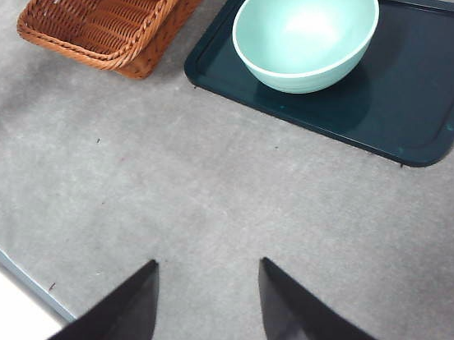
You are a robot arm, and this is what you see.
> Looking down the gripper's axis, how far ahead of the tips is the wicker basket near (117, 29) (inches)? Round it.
16in
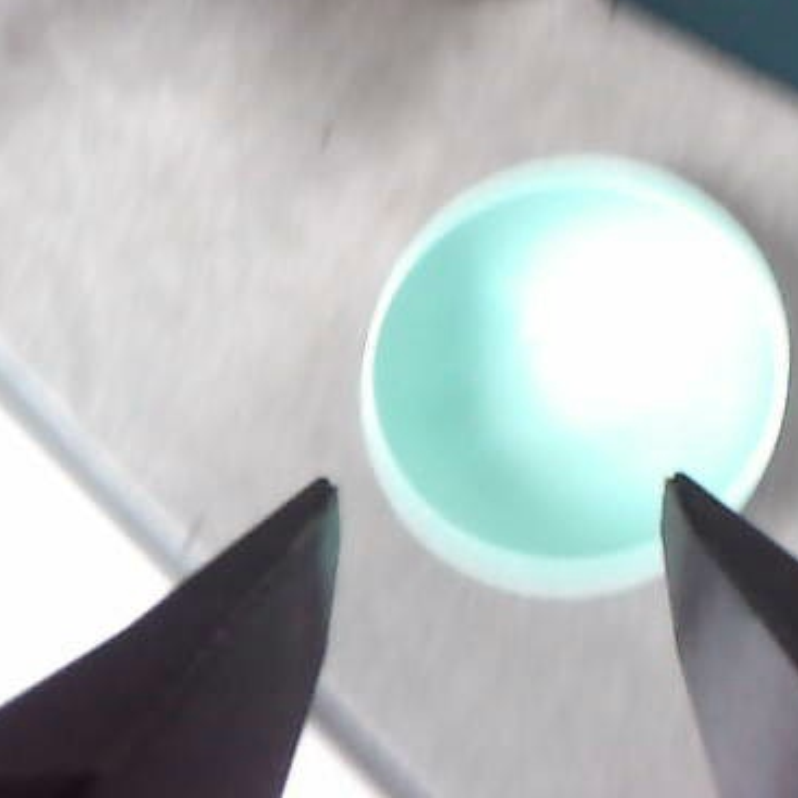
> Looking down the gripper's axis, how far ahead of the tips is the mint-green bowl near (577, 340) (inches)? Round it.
8in
